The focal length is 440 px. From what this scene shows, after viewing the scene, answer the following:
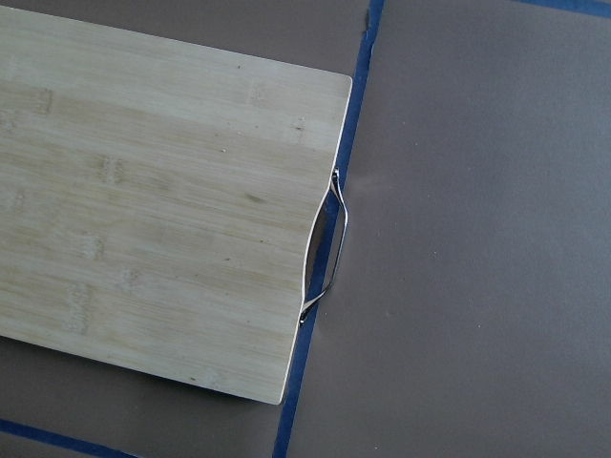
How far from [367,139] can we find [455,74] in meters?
0.08

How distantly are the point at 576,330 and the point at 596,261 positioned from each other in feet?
0.17

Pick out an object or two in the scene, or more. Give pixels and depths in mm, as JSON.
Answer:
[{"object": "metal handle", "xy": [345, 221], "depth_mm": 333}]

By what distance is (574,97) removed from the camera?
0.32 m

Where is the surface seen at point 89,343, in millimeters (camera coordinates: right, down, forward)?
(-166, 88, 337)

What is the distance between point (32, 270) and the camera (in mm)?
338

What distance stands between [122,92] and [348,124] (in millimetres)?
172

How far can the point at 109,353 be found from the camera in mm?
336

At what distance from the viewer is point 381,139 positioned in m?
0.33

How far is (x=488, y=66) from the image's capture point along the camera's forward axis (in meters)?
0.33

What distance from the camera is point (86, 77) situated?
334 millimetres

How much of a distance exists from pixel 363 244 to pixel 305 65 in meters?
0.14

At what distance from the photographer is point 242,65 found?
1.076 feet

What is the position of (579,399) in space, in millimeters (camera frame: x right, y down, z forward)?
(202, 128, 327)

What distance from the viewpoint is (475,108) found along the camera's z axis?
32.7cm
